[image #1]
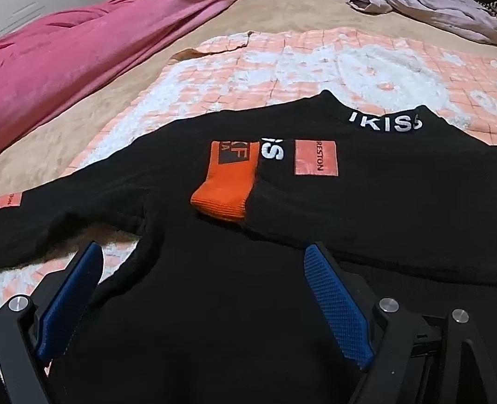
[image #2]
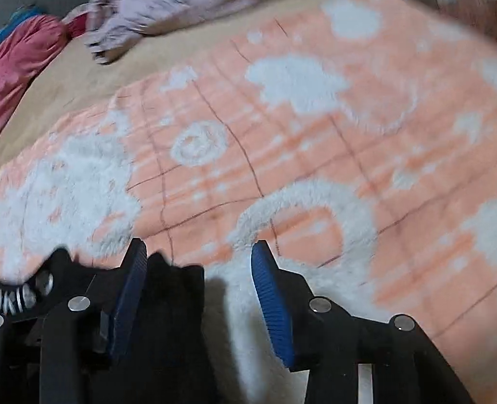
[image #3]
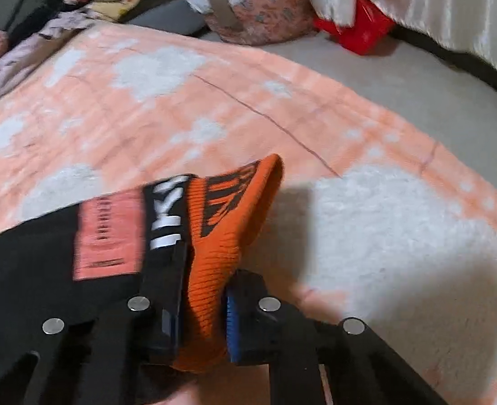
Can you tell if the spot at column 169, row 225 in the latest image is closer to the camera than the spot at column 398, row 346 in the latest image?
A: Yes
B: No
B
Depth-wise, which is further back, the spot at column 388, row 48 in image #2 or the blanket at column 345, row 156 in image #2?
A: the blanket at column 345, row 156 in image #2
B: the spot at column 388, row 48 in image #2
B
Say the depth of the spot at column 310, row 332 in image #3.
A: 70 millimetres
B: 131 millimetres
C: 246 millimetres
A
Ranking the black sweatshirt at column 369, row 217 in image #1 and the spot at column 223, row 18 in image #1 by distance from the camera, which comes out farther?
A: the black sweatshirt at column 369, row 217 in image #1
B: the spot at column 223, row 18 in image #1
B
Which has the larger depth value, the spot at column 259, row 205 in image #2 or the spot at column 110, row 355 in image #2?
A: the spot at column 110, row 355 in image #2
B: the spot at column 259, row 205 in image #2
B
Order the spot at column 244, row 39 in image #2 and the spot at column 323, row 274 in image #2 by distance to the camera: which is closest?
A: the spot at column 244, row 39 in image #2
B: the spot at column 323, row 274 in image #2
B
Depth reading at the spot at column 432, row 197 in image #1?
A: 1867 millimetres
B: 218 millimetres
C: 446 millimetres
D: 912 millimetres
B
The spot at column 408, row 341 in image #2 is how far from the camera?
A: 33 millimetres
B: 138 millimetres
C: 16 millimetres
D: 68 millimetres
D
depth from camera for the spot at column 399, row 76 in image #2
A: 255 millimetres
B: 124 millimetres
A
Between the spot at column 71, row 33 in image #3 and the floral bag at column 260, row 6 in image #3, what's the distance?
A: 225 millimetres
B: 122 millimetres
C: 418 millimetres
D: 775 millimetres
D
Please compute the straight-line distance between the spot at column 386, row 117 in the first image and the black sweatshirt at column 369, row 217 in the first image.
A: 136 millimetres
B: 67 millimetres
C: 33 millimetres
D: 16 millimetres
A
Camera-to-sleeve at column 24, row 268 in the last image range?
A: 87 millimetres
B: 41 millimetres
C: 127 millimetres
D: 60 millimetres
C
